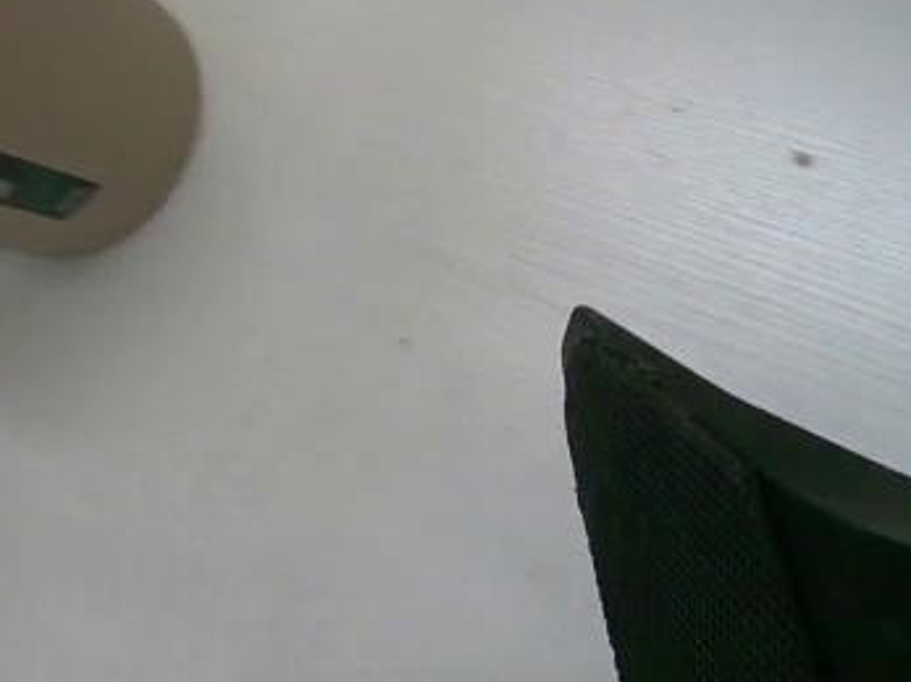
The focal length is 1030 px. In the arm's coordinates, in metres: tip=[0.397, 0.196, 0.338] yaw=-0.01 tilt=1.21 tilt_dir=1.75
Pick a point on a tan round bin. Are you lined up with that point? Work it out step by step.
Tan round bin: at (27, 121)
Going straight down, the gripper lands at: (631, 449)
Gap right in the picture ~ -0.214 m
Gap up in the picture ~ 0.129 m
Picture right, in the arm's axes = (cos(yaw), sin(yaw)) = (cos(-0.01), sin(-0.01)) = (1.000, -0.010)
Picture up, in the arm's axes = (-sin(yaw), cos(yaw)) = (0.010, 1.000)
Move = gap right * picture right + gap up * picture up = -0.214 * (1.000, -0.010) + 0.129 * (0.010, 1.000) = (-0.213, 0.131) m
New position = tip + move = (0.397, 0.196) + (-0.213, 0.131) = (0.184, 0.327) m
Length of the move = sqrt((-0.213)**2 + 0.131**2) = 0.250 m
Lined up (within 0.02 m)? 0.250 >= 0.02, so no
